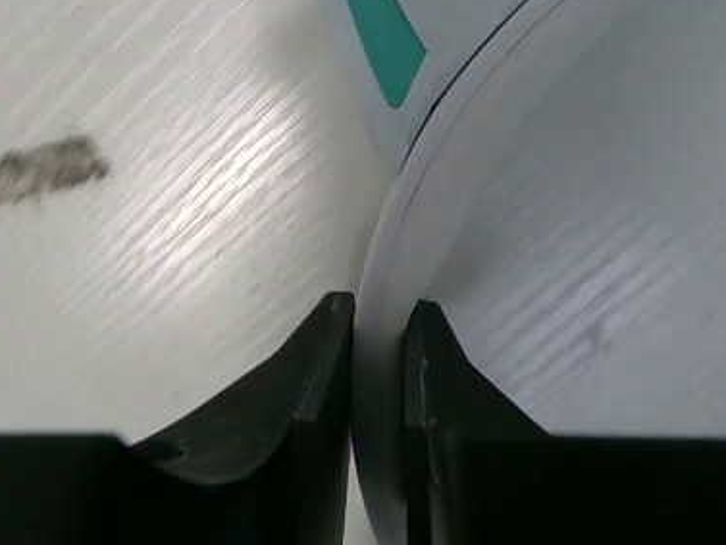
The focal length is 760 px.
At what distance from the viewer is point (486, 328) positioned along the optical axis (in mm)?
161

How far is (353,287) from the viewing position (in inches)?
6.27

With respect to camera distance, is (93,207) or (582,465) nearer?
(582,465)

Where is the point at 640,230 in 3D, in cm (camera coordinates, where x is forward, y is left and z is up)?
(15.0, -5.6, 0.9)

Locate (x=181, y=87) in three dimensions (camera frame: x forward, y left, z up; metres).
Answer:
(0.145, 0.034, 0.035)

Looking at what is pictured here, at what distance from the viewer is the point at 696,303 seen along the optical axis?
0.155 metres

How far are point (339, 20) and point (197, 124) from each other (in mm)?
35

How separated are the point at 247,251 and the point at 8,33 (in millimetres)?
61

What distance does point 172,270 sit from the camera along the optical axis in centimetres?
16.0

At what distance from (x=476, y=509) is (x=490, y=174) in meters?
0.118

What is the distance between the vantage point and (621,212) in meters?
0.148

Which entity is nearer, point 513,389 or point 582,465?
point 582,465

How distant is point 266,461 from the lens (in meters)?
0.069

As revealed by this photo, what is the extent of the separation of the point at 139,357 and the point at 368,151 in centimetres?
6.9

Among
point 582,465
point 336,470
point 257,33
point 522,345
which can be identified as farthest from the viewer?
point 522,345

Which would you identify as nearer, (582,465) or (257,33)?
(582,465)

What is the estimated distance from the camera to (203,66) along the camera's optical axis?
143 mm

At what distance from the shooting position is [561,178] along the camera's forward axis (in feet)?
0.481

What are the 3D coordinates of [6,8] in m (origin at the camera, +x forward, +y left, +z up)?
(0.141, 0.066, 0.049)

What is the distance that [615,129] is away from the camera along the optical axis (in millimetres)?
142

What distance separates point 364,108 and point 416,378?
2.36 inches

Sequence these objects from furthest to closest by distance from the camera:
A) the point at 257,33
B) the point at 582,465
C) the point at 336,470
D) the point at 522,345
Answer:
the point at 522,345 → the point at 257,33 → the point at 336,470 → the point at 582,465

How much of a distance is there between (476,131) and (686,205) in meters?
0.050
